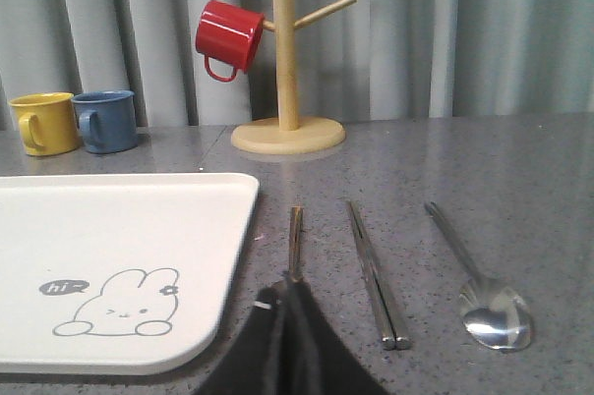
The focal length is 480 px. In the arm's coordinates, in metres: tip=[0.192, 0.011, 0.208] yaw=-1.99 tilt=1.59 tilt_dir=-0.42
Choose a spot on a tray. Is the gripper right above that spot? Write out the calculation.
Tray: pixel (113, 232)
Where the gripper would land: below the picture
Error right in the picture ≈ -0.141 m
Error up in the picture ≈ 0.255 m
Picture right, in the arm's axes = (cos(yaw), sin(yaw)) = (cos(-1.99), sin(-1.99)) = (-0.407, -0.913)
Picture up, in the arm's axes = (-sin(yaw), cos(yaw)) = (0.913, -0.407)
Move = error right × picture right + error up × picture up = -0.141 × (-0.407, -0.913) + 0.255 × (0.913, -0.407) = (0.290, 0.025) m
Goal = tip + move = (0.192, 0.011) + (0.290, 0.025) = (0.482, 0.036) m
Distance to move = √(0.290² + 0.025²) = 0.291 m
Lined up (within 0.02 m)? 0.291 ≥ 0.02, so no
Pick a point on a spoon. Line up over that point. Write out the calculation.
Spoon: pixel (491, 310)
Where the gripper would land: below the picture
Error right in the picture ≈ 0.111 m
Error up in the picture ≈ 0.137 m
Picture right, in the arm's axes = (cos(yaw), sin(yaw)) = (cos(-1.99), sin(-1.99)) = (-0.407, -0.913)
Picture up, in the arm's axes = (-sin(yaw), cos(yaw)) = (0.913, -0.407)
Move = error right × picture right + error up × picture up = 0.111 × (-0.407, -0.913) + 0.137 × (0.913, -0.407) = (0.080, -0.157) m
Goal = tip + move = (0.192, 0.011) + (0.080, -0.157) = (0.272, -0.146) m
Distance to move = √(0.080² + (-0.157)²) = 0.176 m
Lined up before the move (within 0.02 m)? 0.176 ≥ 0.02, so no
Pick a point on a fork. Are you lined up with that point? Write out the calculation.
Fork: pixel (296, 236)
Where the gripper would land: below the picture
Error right in the picture ≈ 0.004 m
Error up in the picture ≈ 0.236 m
Picture right, in the arm's axes = (cos(yaw), sin(yaw)) = (cos(-1.99), sin(-1.99)) = (-0.407, -0.913)
Picture up, in the arm's axes = (-sin(yaw), cos(yaw)) = (0.913, -0.407)
Move = error right × picture right + error up × picture up = 0.004 × (-0.407, -0.913) + 0.236 × (0.913, -0.407) = (0.214, -0.100) m
Goal = tip + move = (0.192, 0.011) + (0.214, -0.100) = (0.406, -0.089) m
Distance to move = √(0.214² + (-0.100)²) = 0.236 m
Lined up (within 0.02 m)? 0.236 ≥ 0.02, so no
